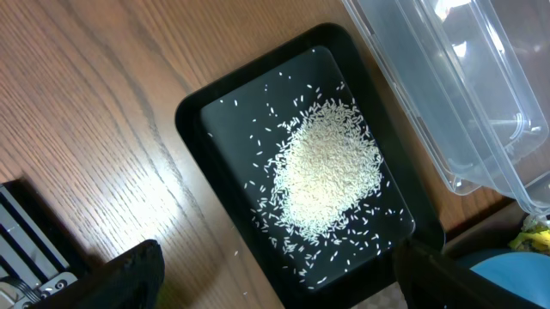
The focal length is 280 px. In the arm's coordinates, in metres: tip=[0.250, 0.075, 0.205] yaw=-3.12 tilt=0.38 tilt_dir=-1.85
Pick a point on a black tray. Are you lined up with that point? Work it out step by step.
Black tray: pixel (318, 60)
Going straight down, the gripper lands at: (253, 167)
Error right in the picture ≈ 0.069 m
Error up in the picture ≈ 0.117 m
Picture right, in the arm's axes = (cos(yaw), sin(yaw)) = (cos(-3.12), sin(-3.12)) = (-1.000, -0.022)
Picture up, in the arm's axes = (-sin(yaw), cos(yaw)) = (0.022, -1.000)
Move = error right × picture right + error up × picture up = 0.069 × (-1.000, -0.022) + 0.117 × (0.022, -1.000) = (-0.066, -0.119) m
Target = tip + move = (0.250, 0.075) + (-0.066, -0.119) = (0.184, -0.044) m
Length of the move = √((-0.066)² + (-0.119)²) = 0.136 m
Lined up (within 0.02 m)? 0.136 ≥ 0.02, so no
